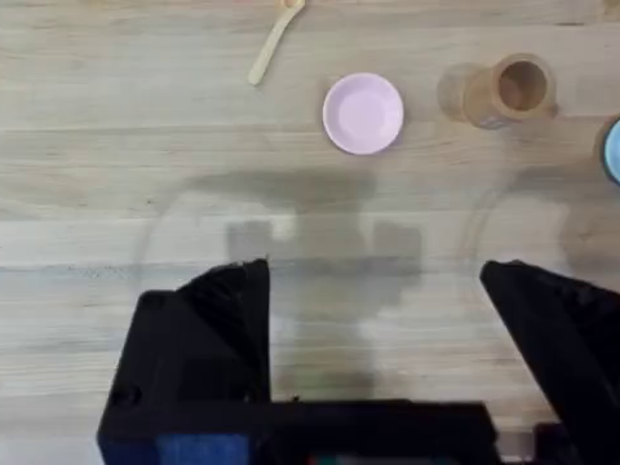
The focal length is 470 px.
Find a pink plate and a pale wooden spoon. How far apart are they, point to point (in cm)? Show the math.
Pink plate: pixel (363, 113), depth: about 46.6 cm
Pale wooden spoon: pixel (277, 38), depth: about 46.7 cm
Difference in the image plane: about 11.4 cm
Depth difference = 46.7 - 46.6 = 0.1 cm
Distance = sqrt(difference in the image plane^2 + depth difference^2) = sqrt(11.4^2 + 0.1^2) = 11.4 cm
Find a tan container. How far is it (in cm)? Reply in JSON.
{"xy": [513, 88], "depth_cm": 45.1}
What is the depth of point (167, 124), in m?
0.47
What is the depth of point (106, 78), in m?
0.47
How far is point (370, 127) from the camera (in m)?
0.47
